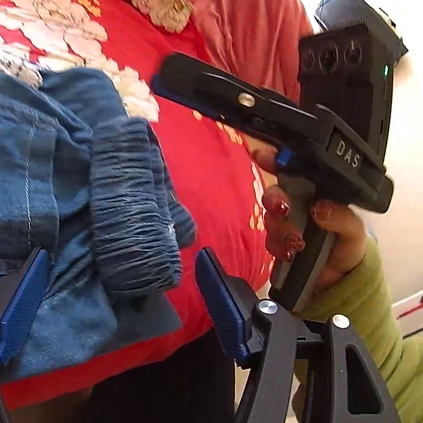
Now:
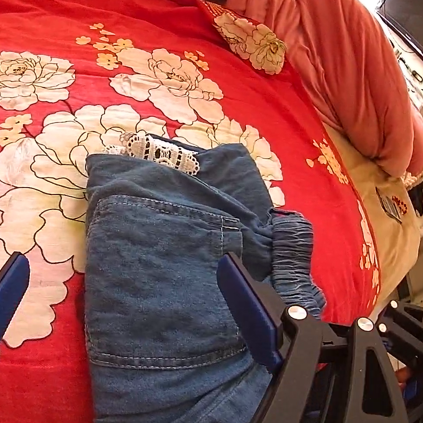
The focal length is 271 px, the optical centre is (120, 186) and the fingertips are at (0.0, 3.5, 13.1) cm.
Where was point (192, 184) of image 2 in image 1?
[17, 86]
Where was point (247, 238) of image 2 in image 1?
[63, 140]
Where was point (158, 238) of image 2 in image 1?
out of view
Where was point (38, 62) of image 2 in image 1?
out of view
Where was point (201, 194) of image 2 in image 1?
[25, 97]
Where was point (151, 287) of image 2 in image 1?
out of view
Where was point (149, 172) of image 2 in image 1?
out of view
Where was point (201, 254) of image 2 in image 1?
[1, 147]
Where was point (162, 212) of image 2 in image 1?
out of view
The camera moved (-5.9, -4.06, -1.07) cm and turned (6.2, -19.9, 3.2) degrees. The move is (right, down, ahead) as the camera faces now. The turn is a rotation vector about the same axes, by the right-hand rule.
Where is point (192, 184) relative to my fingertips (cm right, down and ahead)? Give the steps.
In image 1: (17, 86)
Lens distortion: too large to triangulate
Depth: about 18.8 cm
Right of the camera = (x - centre x) * depth / focal length = (192 - 120) * 18.8 / 271 = 5.0 cm
Down from the camera = (y - centre y) * depth / focal length = (184 - 186) * 18.8 / 271 = -0.1 cm
From the fingertips = (right, down, depth) - fingertips = (5.0, -0.1, 18.8) - (0.0, 3.5, 13.1) = (5.0, -3.6, 5.7) cm
If I closed now, would that point be between the fingertips? no
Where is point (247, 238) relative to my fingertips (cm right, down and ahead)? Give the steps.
In image 1: (63, 140)
Lens distortion: too large to triangulate
Depth: about 16.4 cm
Right of the camera: about 8.4 cm
Down from the camera: about 3.4 cm
From the fingertips = (right, down, depth) - fingertips = (8.4, 3.4, 16.4) - (0.0, 3.5, 13.1) = (8.4, -0.1, 3.3) cm
If I closed now, would that point be between the fingertips? no
